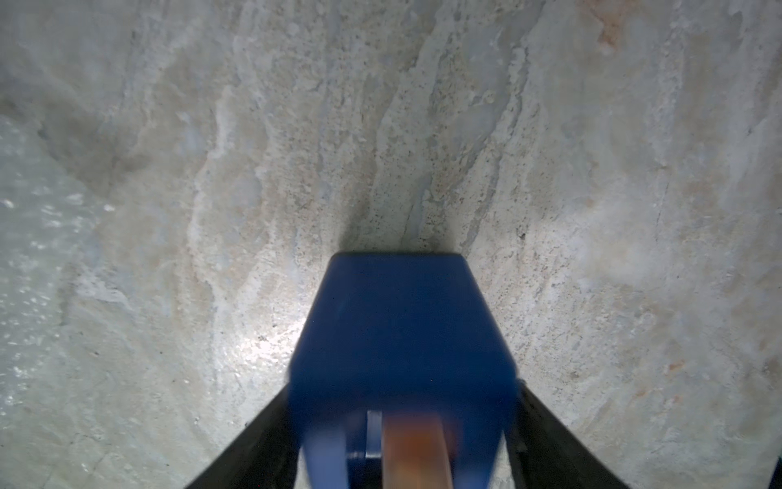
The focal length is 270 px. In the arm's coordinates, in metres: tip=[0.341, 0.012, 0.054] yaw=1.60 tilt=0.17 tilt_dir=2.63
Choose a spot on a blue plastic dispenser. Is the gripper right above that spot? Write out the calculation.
Blue plastic dispenser: at (402, 339)
Where the gripper would land: (390, 312)
Error right in the image ≈ 0.000 m
Error up in the image ≈ 0.028 m (as if seen from straight overhead; perspective puts the point's pixel below the landing spot)
Image right, in the arm's axes = (cos(yaw), sin(yaw)) = (cos(1.60), sin(1.60)) = (-0.029, 1.000)
Image up, in the arm's axes = (-sin(yaw), cos(yaw)) = (-1.000, -0.029)
Move = error right × image right + error up × image up = 0.000 × (-0.029, 1.000) + 0.028 × (-1.000, -0.029) = (-0.028, -0.001) m
Goal = tip + move = (0.341, 0.012) + (-0.028, -0.001) = (0.313, 0.011) m
Distance to move = √((-0.028)² + (-0.001)²) = 0.028 m
Lined up (within 0.02 m)? 0.028 ≥ 0.02, so no
